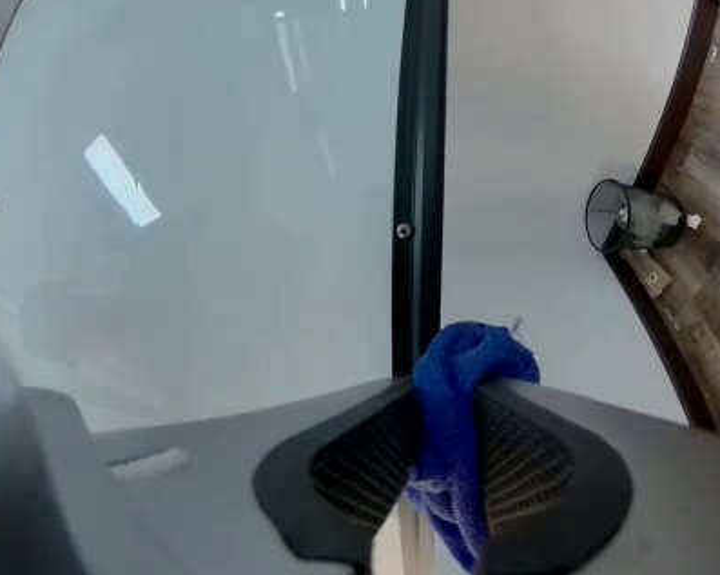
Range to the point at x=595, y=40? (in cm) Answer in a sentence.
The camera sees the point at x=595, y=40 at a depth of 33.1 centimetres.
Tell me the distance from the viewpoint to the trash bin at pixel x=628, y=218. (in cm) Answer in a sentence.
The trash bin at pixel x=628, y=218 is at a depth of 54.7 centimetres.
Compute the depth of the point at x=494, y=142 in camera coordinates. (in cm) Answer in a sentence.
From the viewpoint of this photo, the point at x=494, y=142 is 61.7 centimetres away.
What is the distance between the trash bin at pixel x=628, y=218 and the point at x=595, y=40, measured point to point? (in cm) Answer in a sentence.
The distance of the trash bin at pixel x=628, y=218 from the point at x=595, y=40 is about 53.0 centimetres.
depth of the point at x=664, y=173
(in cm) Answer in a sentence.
Measured from the camera, the point at x=664, y=173 is 48.7 centimetres away.
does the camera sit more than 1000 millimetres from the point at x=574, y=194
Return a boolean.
false
